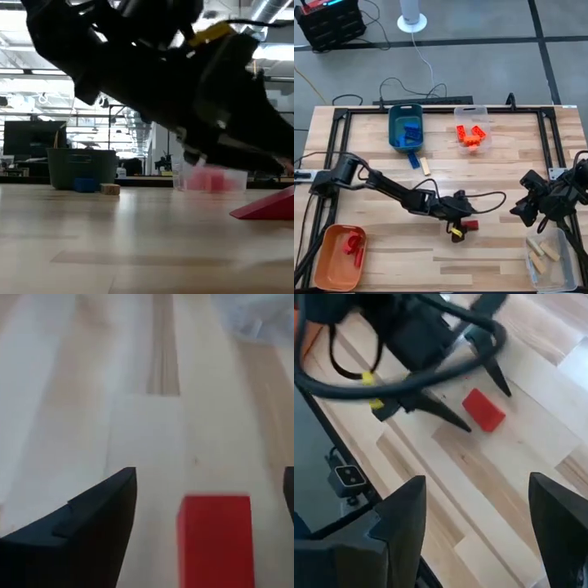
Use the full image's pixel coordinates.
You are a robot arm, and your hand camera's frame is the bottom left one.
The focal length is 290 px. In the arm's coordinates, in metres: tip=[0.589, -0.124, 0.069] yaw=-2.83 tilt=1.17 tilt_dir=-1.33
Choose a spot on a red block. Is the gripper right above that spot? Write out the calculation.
Red block: pixel (215, 538)
Going straight down, the gripper lands at: (198, 513)
Gap right in the image ≈ 0.007 m
Gap up in the image ≈ -0.010 m
Image right, in the arm's axes = (cos(yaw), sin(yaw)) = (cos(-2.83), sin(-2.83)) = (-0.952, -0.307)
Image up, in the arm's axes = (-sin(yaw), cos(yaw)) = (0.307, -0.952)
Move = gap right × image right + gap up × image up = 0.007 × (-0.952, -0.307) + (-0.010) × (0.307, -0.952) = (-0.010, 0.007) m
Target = tip + move = (0.589, -0.124) + (-0.010, 0.007) = (0.579, -0.117) m
Length of the move = √((-0.010)² + 0.007²) = 0.012 m
Lined up (within 0.02 m)? 0.012 < 0.02, so yes
